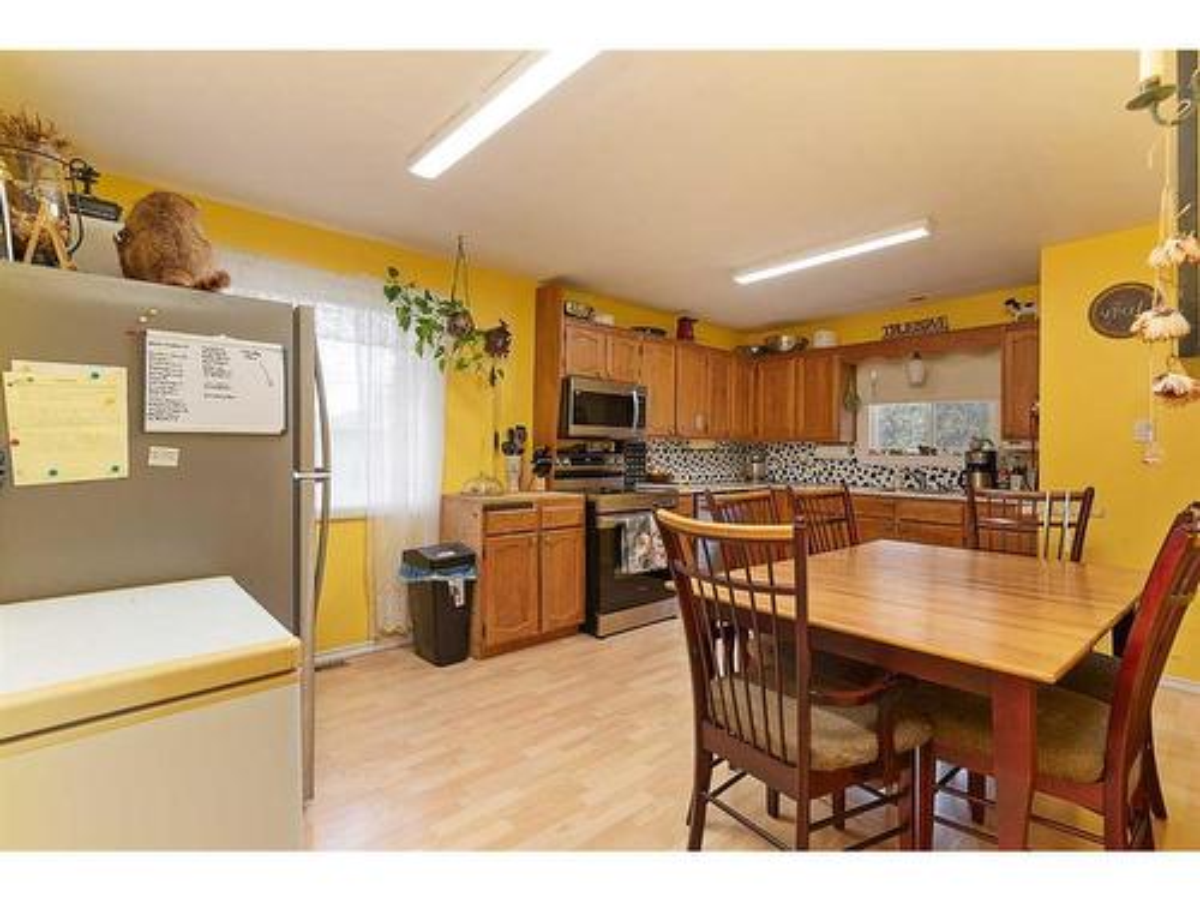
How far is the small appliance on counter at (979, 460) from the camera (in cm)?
431.6
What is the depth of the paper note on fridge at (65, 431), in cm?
125.3
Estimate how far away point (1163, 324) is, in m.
1.275
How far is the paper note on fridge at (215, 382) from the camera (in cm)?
146.8
